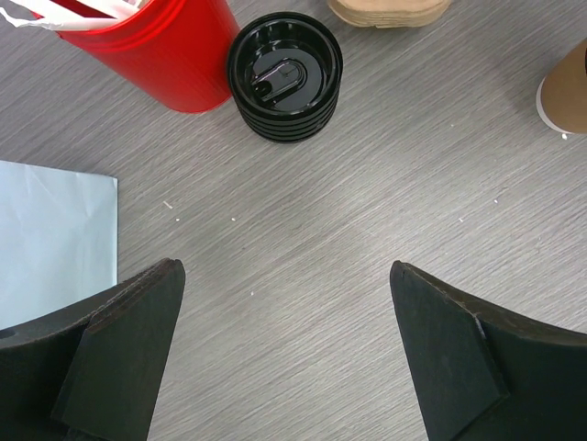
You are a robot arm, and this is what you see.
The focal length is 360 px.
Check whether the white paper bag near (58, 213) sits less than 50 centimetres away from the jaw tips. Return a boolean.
True
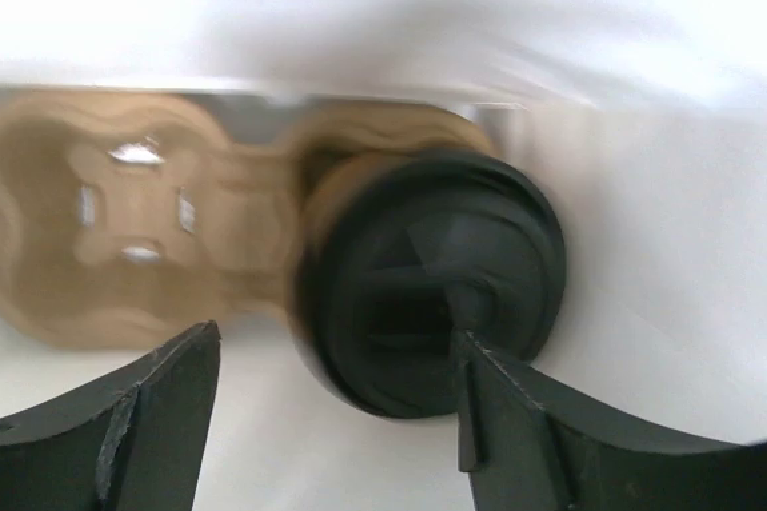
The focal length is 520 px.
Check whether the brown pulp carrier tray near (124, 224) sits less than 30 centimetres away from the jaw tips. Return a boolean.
True
